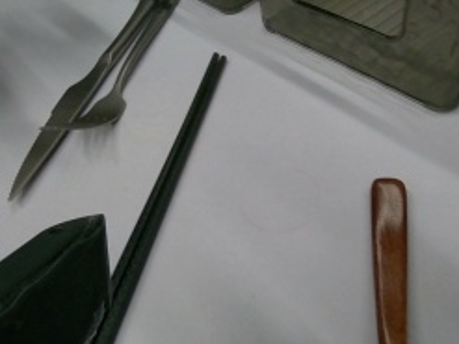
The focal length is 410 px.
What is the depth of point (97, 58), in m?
0.296
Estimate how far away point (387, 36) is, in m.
0.211
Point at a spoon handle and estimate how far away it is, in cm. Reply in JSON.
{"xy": [391, 292], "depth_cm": 15.5}
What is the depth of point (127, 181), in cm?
21.9
